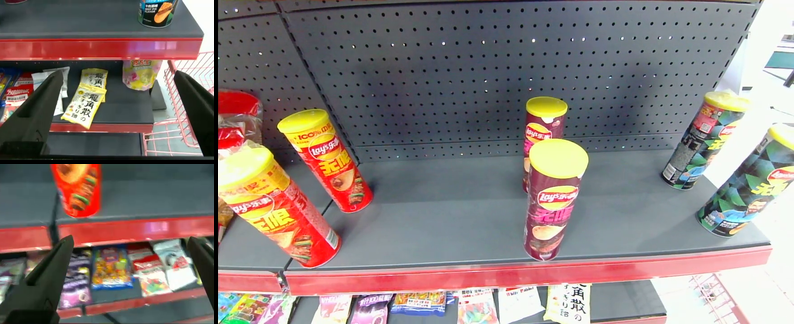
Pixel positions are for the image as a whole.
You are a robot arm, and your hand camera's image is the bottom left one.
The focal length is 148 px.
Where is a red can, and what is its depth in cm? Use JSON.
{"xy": [78, 186], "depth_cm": 20.4}
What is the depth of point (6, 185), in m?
0.30
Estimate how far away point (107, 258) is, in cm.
63.2
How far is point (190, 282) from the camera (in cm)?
64.3
